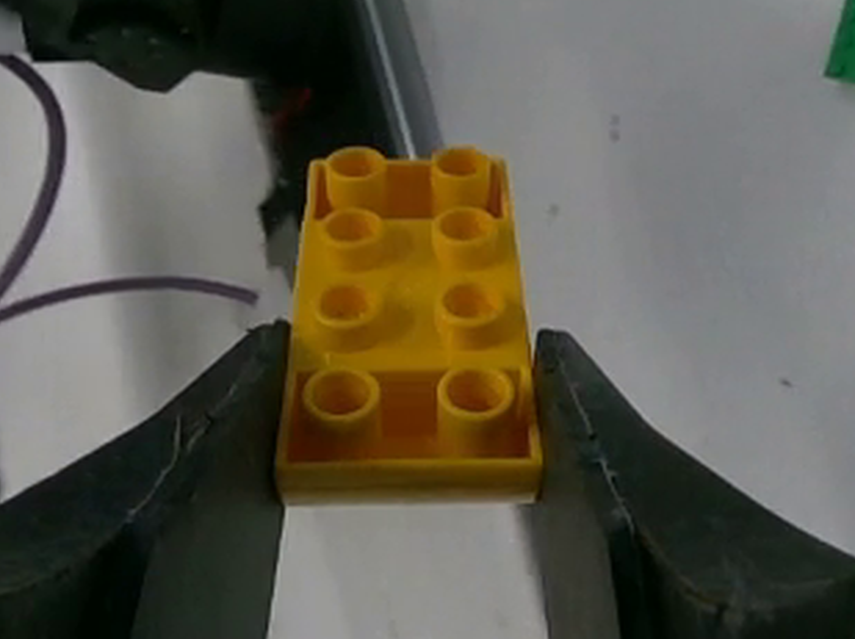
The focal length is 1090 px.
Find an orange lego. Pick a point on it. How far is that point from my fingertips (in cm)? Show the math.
Where the fingertips would meet: pixel (414, 351), depth ≈ 14.9 cm
Orange lego: pixel (408, 316), depth ≈ 14.3 cm
Ahead = object depth − fingertip depth = 14.3 − 14.9 = -0.6 cm
Right of the fingertips ≈ -0.1 cm
Down from the fingertips ≈ -0.5 cm
Straight-line distance = √(ahead² + right² + down²) = √((-0.6)² + (-0.1)² + (-0.5)²) = 0.8 cm
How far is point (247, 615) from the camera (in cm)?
11.1
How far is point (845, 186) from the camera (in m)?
0.325
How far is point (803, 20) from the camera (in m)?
0.338
